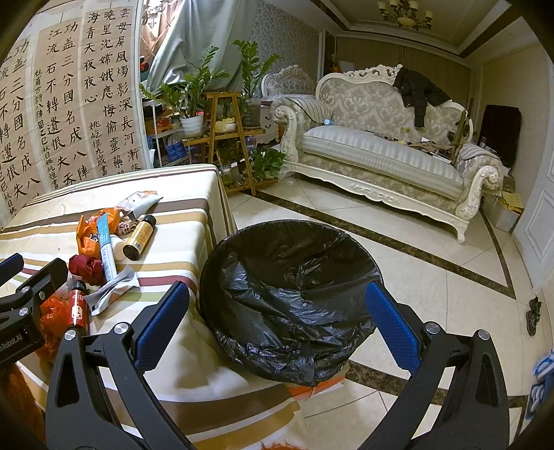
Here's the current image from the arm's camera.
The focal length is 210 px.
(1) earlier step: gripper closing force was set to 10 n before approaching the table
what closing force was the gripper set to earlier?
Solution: the gripper's closing force was set to 10 n.
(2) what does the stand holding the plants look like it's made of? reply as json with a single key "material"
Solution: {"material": "wood"}
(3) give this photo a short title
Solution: a cluttered striped table and a lined bin in a room with an ornate sofa.
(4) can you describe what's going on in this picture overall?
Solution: it's an indoor room with a tiled floor, seen from a gripper with dark, blue-edged parts showing at the bottom and left. a table with a striped cover holds a pile of small items and wrappers, and a round container lined with black plastic sits next to it. further back there are potted plants on a wooden stand and an ornate pale sofa with some dark clothing draped over it.
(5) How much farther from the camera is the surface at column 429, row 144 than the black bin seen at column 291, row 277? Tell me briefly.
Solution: Estimated 797 mm.
